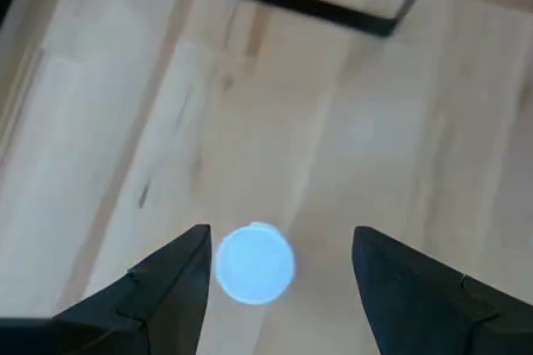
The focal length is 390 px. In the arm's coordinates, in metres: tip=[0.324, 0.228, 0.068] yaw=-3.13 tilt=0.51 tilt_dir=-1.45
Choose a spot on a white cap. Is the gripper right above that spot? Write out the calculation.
White cap: at (254, 264)
Going straight down, the gripper lands at: (288, 244)
Gap right in the image ≈ -0.011 m
Gap up in the image ≈ -0.006 m
Image right, in the arm's axes = (cos(yaw), sin(yaw)) = (cos(-3.13), sin(-3.13)) = (-1.000, -0.012)
Image up, in the arm's axes = (-sin(yaw), cos(yaw)) = (0.012, -1.000)
Move = gap right * image right + gap up * image up = -0.011 * (-1.000, -0.012) + (-0.006) * (0.012, -1.000) = (0.011, 0.006) m
New position = tip + move = (0.324, 0.228) + (0.011, 0.006) = (0.335, 0.234) m
Distance to move = sqrt(0.011^2 + 0.006^2) = 0.013 m
Lined up (within 0.02 m)? 0.013 < 0.02, so yes
